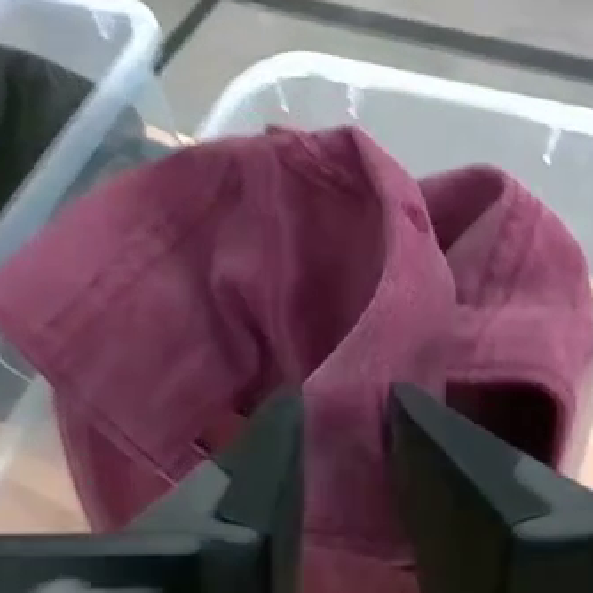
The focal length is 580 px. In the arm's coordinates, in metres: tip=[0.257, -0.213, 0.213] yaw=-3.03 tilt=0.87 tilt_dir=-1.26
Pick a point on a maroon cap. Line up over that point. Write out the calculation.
Maroon cap: at (267, 302)
Spot straight below the gripper: (367, 436)
Error right in the picture ≈ -0.033 m
Error up in the picture ≈ 0.055 m
Picture right, in the arm's axes = (cos(yaw), sin(yaw)) = (cos(-3.03), sin(-3.03)) = (-0.994, -0.111)
Picture up, in the arm's axes = (-sin(yaw), cos(yaw)) = (0.111, -0.994)
Move = error right * picture right + error up * picture up = -0.033 * (-0.994, -0.111) + 0.055 * (0.111, -0.994) = (0.039, -0.051) m
New position = tip + move = (0.257, -0.213) + (0.039, -0.051) = (0.296, -0.264) m
Distance to move = sqrt(0.039^2 + (-0.051)^2) = 0.064 m
Lined up before moving (within 0.02 m)? 0.064 >= 0.02, so no
